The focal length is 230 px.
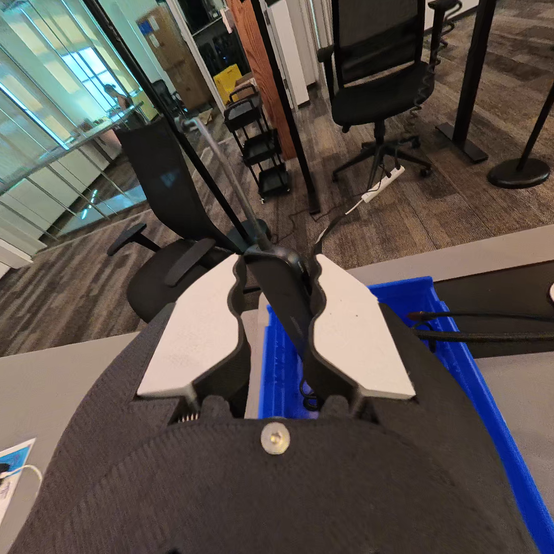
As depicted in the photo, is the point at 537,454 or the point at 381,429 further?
the point at 537,454

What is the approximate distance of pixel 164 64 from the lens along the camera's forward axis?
14.635ft

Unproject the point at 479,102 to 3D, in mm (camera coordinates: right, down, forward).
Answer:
(1571, -1354, 1807)

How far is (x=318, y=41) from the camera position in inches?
117.80

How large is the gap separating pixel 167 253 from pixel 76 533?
134.7 cm

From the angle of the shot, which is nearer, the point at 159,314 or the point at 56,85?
the point at 159,314

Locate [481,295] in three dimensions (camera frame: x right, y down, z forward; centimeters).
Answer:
(29.4, 2.6, 33.4)

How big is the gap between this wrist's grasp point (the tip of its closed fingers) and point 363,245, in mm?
1375

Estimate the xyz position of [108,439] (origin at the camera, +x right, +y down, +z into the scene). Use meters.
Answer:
(-0.038, 0.036, 0.052)

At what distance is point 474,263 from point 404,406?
1.366 feet

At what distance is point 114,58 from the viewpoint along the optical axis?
4.449m

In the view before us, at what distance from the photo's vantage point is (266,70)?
6.070 ft

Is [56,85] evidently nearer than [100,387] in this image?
No

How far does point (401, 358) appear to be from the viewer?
7.0 cm

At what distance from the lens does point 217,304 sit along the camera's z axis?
9.0cm

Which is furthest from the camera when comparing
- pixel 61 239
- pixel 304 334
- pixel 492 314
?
pixel 61 239

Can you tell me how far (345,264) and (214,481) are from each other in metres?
1.393

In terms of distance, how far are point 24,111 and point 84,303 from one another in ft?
13.898

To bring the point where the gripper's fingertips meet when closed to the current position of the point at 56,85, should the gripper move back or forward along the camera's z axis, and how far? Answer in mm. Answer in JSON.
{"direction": "forward", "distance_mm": 4117}

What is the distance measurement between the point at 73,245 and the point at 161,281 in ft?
10.643

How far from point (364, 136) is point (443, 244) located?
1.465 meters

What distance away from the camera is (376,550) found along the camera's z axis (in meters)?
0.036

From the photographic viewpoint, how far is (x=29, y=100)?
4.005 meters

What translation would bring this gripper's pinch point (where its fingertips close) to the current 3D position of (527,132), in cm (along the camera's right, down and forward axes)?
(155.7, -88.9, 130.5)

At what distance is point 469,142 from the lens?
1544 mm

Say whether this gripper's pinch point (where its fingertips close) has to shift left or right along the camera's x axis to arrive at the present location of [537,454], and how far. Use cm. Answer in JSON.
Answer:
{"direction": "right", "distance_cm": 25.9}

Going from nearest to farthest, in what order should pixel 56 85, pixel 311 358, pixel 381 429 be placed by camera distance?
pixel 381 429, pixel 311 358, pixel 56 85
